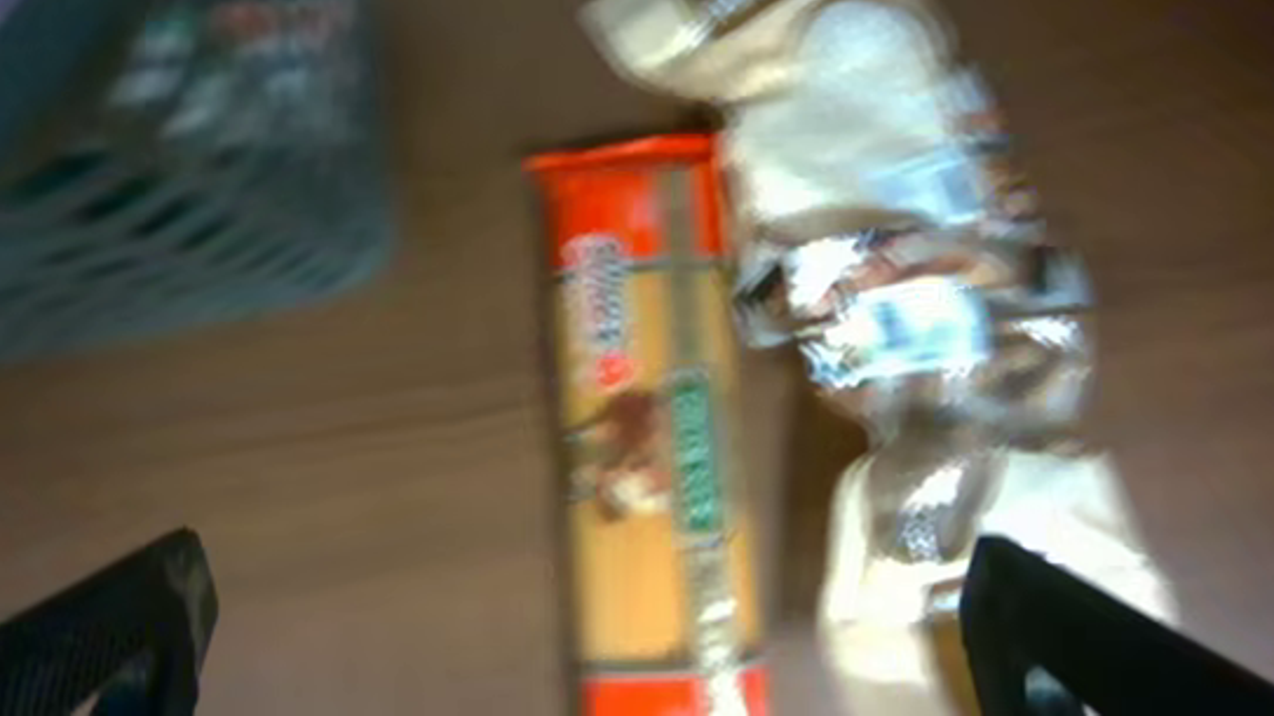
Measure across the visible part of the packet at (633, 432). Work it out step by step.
Physical span ≈ 8.1 cm
Edges: (562, 439), (735, 423)
Apparent span = √((735 - 562)² + (439 - 423)²) = 174 px
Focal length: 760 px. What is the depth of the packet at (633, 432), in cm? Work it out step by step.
Distance from the camera = focal length · physical span / apparent span = 760 · 8.1 / 174 = 35.4 cm
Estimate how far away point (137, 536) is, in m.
0.398
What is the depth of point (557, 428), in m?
0.390
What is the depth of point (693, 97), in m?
0.409
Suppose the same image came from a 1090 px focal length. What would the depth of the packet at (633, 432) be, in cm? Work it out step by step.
Distance from the camera = focal length · physical span / apparent span = 1090 · 8.1 / 174 = 50.7 cm
